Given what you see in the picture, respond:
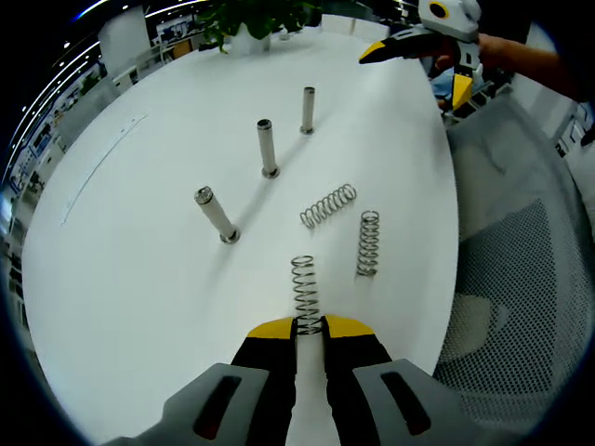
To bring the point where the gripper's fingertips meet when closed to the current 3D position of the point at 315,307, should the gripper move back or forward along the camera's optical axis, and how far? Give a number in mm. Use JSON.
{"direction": "forward", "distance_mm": 21}

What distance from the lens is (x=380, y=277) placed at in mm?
148

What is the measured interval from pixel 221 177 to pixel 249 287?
118 millimetres

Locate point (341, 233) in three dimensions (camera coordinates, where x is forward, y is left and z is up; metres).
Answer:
(0.164, -0.031, -0.006)

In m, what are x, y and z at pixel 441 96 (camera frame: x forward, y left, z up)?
(0.696, -0.734, 0.702)

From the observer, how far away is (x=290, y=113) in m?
0.245

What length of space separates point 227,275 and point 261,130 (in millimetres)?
118

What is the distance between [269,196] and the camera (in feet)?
0.587

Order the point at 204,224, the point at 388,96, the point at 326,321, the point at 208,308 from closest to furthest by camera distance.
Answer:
the point at 326,321, the point at 208,308, the point at 204,224, the point at 388,96

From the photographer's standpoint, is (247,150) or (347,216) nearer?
(347,216)

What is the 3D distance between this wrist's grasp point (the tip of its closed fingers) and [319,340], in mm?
26

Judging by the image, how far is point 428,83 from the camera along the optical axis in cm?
41.7

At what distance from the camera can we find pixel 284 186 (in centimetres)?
18.5

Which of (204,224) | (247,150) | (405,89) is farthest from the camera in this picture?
(405,89)

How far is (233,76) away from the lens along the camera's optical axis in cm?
32.9

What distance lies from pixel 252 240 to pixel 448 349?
0.217 metres

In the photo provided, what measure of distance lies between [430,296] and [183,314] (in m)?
0.210

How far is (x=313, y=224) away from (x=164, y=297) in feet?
0.487

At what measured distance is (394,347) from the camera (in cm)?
12.1

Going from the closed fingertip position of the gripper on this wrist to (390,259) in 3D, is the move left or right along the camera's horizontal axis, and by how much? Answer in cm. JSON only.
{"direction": "right", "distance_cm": 7.0}

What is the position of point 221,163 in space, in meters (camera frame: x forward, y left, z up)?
(0.198, 0.093, 0.070)

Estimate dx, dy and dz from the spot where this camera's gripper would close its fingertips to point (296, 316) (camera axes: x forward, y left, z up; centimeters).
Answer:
(1.7, 1.0, -0.7)

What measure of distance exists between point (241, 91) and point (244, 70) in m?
0.150

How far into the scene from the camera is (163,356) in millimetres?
105

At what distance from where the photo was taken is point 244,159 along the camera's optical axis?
0.658 ft

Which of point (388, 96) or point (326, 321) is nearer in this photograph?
point (326, 321)
